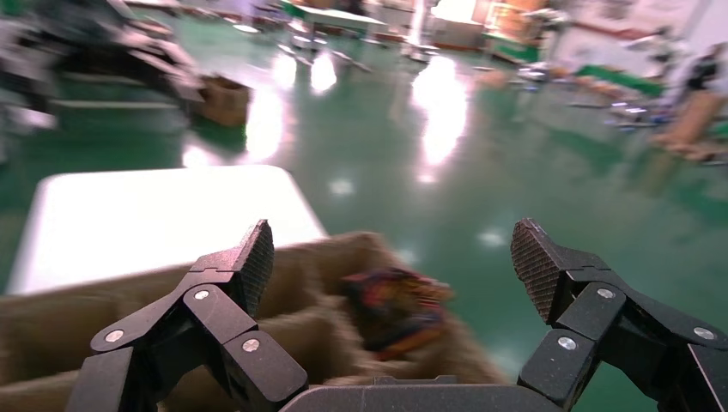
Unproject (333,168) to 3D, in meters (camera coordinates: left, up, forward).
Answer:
(0.229, 0.288, 2.612)

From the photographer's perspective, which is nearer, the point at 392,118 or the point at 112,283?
the point at 112,283

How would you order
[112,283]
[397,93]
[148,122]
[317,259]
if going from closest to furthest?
[112,283] → [317,259] → [148,122] → [397,93]

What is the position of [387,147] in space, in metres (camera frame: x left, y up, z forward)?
(-0.174, 0.516, 3.078)

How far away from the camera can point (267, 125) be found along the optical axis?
2.991 m

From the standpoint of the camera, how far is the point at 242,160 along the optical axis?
8.083ft

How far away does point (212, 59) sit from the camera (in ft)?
13.567

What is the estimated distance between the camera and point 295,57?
4862 millimetres

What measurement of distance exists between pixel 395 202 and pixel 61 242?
1.854m

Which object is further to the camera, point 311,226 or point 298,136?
point 298,136

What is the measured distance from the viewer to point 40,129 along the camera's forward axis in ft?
7.610

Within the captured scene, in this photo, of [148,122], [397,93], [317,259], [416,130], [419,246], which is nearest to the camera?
[317,259]

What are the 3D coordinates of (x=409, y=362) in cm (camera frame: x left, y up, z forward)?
(-4.8, -16.8, 41.1)

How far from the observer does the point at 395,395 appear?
6.3 centimetres

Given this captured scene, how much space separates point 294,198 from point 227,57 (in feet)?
13.093

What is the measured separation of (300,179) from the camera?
7.864ft

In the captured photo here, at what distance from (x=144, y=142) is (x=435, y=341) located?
2585mm

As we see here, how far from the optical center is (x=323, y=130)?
3.114 meters

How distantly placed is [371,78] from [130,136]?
9.780 ft

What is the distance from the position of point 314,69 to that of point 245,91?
197.0 cm

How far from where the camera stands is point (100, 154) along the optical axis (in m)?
2.215

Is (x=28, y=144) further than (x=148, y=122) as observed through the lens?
No

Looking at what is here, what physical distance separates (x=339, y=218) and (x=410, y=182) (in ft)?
2.404
